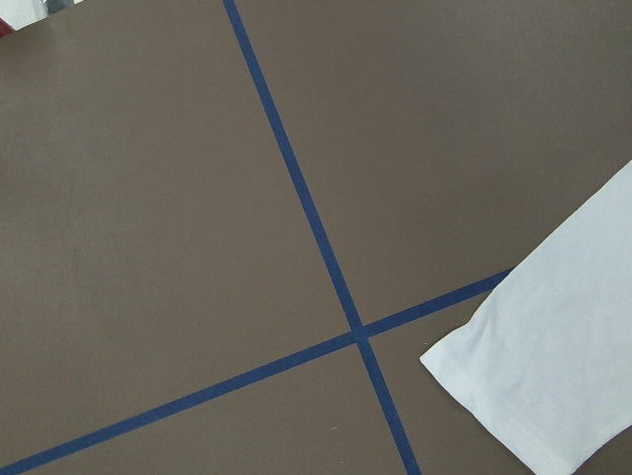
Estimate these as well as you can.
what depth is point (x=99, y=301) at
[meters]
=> About 0.406 meters
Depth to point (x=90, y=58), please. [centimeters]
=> About 45.2 centimeters
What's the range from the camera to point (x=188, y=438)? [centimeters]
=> About 37.8 centimeters
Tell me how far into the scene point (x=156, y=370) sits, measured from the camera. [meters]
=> About 0.390 meters
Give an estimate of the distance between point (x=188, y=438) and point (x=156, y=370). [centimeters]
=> About 6.1 centimeters
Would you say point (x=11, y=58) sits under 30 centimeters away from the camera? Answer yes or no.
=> No
